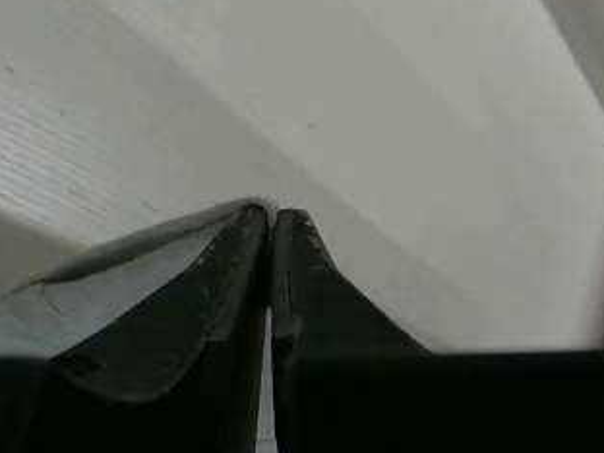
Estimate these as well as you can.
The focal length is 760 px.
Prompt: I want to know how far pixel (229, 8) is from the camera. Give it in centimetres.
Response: Estimated at 30.2 centimetres.

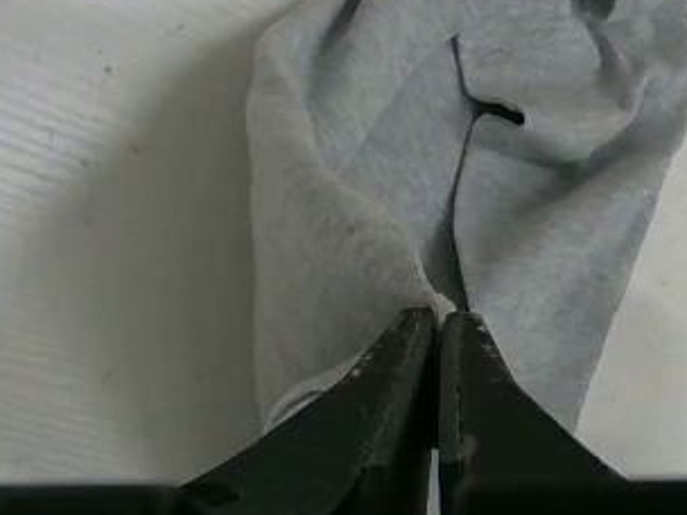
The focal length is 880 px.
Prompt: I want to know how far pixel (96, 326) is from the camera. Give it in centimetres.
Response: Estimated at 26.8 centimetres.

